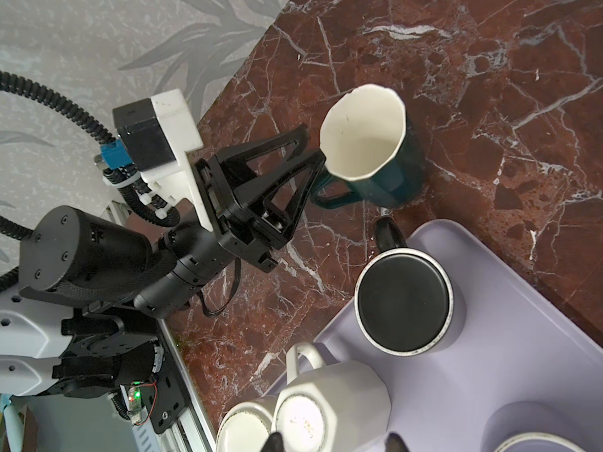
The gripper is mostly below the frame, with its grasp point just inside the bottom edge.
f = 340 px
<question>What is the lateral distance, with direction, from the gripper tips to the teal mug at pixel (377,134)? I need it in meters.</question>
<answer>Close to 0.041 meters to the right.</answer>
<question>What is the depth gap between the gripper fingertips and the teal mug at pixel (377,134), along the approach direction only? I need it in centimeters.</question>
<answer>Around 27.4 centimeters forward.</answer>
